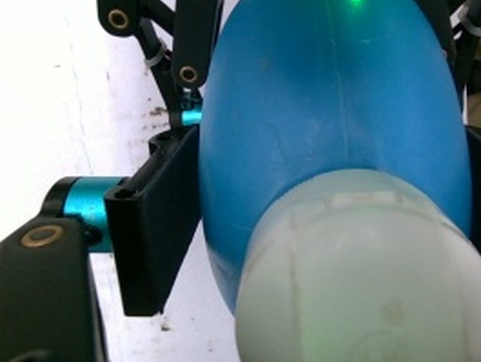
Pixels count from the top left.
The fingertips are 19.4cm off the table.
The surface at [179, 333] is 0.0cm above the table.
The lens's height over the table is 30.6cm.
